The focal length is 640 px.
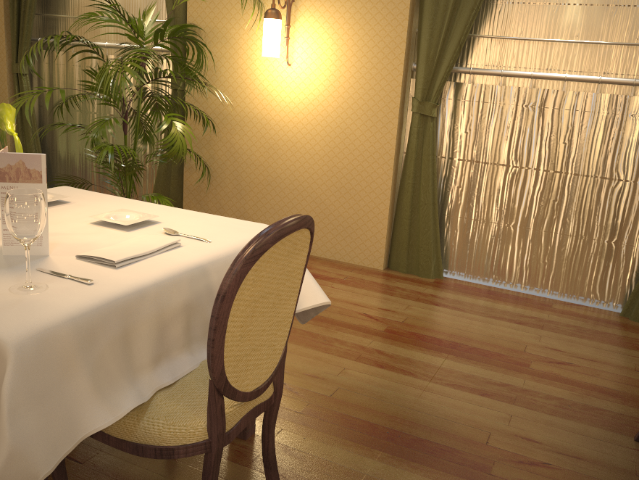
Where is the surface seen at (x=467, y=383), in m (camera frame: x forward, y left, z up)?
(2.82, -0.65, -0.63)

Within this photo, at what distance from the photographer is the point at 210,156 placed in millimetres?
4717

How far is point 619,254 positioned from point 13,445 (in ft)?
11.6

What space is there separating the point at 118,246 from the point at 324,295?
67 cm

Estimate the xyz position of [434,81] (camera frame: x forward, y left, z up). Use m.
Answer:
(3.95, -0.71, 0.97)

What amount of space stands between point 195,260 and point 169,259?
0.24 feet

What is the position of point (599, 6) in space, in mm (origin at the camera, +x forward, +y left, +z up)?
(3644, -1591, 1324)

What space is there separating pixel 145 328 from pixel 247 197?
312cm

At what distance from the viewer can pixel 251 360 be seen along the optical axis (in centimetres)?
158

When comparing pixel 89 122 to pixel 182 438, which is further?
pixel 89 122

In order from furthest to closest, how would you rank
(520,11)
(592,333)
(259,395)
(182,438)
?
(520,11) → (592,333) → (259,395) → (182,438)

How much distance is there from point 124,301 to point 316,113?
2.97 m

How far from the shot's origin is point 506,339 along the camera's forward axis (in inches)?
131

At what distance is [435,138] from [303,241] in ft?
8.58

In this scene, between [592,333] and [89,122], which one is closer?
[592,333]

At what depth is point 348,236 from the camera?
172 inches

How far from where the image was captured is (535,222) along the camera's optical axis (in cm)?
399

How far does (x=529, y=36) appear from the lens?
3.83 m

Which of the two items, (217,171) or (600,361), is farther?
(217,171)

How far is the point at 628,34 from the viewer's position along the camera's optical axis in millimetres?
3612

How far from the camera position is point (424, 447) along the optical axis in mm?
2324

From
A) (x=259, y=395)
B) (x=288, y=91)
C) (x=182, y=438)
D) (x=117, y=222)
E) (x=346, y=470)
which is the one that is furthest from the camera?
(x=288, y=91)

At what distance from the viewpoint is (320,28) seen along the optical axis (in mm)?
4142
